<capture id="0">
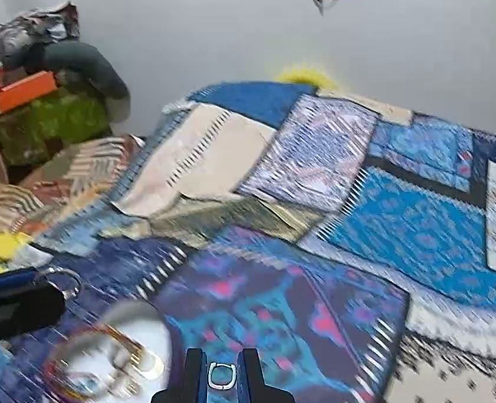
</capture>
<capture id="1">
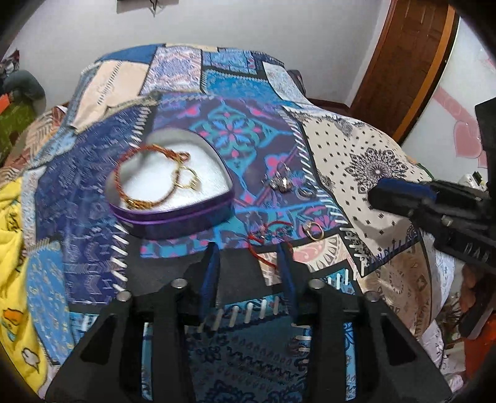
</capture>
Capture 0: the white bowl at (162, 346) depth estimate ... 9.2 inches.
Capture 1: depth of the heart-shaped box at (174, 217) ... 4.7 inches.
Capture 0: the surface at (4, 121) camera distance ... 55.9 inches.
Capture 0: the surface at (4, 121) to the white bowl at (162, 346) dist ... 66.3 inches.
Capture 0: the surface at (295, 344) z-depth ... 9.7 inches.
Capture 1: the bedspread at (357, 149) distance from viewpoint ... 11.0 inches.
